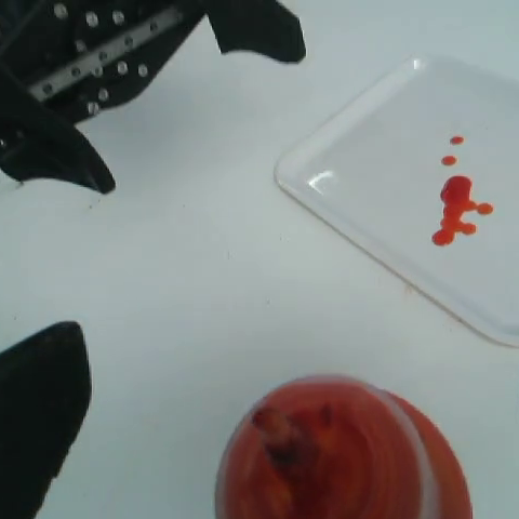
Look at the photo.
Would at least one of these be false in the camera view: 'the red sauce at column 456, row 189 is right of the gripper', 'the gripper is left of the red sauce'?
No.
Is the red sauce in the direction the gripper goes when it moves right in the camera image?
Yes.
